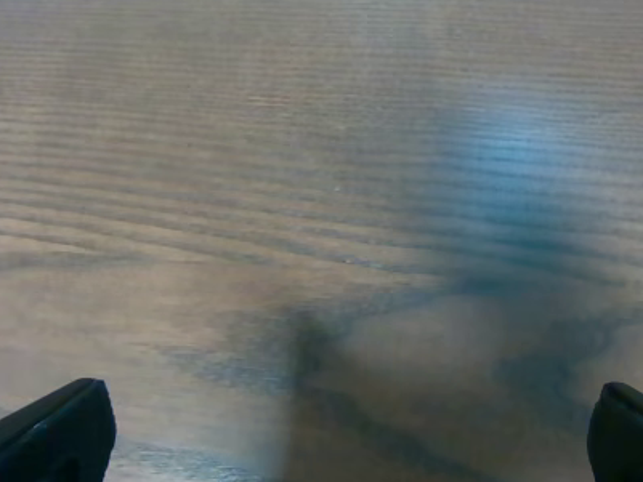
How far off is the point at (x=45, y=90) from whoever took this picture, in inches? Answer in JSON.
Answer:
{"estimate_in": 10.3}
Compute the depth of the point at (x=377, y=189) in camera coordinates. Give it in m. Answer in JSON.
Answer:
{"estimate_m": 0.213}
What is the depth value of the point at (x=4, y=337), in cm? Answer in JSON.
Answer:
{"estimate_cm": 20.9}
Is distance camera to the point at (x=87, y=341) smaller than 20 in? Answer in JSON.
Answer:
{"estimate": true}
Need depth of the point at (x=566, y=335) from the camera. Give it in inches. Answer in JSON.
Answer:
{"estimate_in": 7.1}
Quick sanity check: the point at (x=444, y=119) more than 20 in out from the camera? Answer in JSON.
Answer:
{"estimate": false}
